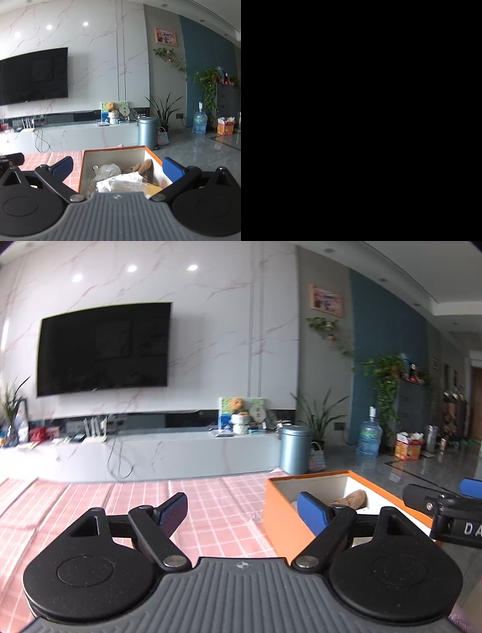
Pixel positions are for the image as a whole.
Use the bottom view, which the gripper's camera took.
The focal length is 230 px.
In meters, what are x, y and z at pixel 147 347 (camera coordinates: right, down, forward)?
(-0.698, -0.695, 1.446)

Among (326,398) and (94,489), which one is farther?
(326,398)

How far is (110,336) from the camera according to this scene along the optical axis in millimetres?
1331

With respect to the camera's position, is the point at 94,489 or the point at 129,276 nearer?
the point at 94,489

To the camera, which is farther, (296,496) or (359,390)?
(359,390)

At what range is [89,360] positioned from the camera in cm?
132.2

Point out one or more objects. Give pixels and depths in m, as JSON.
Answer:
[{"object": "pink checked tablecloth", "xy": [211, 506], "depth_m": 0.520}, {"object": "orange box", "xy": [280, 522], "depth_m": 0.344}]

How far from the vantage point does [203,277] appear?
1508 mm

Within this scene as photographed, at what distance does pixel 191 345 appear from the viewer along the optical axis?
5.377 ft

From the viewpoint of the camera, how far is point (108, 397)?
1.524 metres

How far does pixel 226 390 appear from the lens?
1.816 metres

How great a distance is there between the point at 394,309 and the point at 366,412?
164.6 centimetres

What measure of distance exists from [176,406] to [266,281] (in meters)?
1.397

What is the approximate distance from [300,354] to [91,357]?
1.805 m

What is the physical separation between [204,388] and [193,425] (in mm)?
322

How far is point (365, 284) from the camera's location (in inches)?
76.89

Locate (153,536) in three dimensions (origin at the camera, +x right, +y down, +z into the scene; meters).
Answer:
(-0.032, 0.034, 0.071)

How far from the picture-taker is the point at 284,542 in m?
0.326
